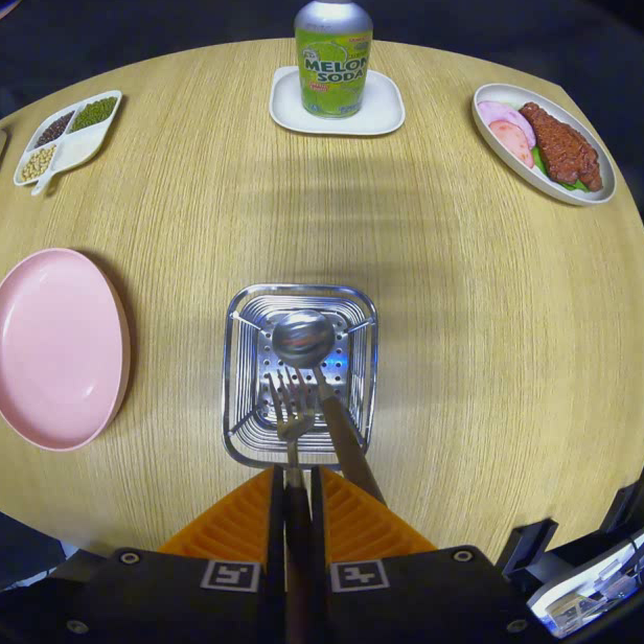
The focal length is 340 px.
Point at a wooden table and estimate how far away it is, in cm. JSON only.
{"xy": [510, 341], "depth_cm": 25.4}
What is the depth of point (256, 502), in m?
0.11
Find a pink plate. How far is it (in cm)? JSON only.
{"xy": [55, 346], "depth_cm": 27.3}
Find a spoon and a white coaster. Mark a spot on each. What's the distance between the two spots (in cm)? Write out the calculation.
Spoon: pixel (303, 339), depth ~ 25.7 cm
White coaster: pixel (386, 111), depth ~ 27.1 cm
Gap across the image ~ 27.9 cm
Depth gap = 27.1 - 25.7 = 1.4 cm
Distance = sqrt(gap across the image**2 + depth gap**2) = sqrt(27.9**2 + 1.4**2) = 27.9 cm
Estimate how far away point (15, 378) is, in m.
0.27
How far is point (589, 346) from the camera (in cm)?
24.7
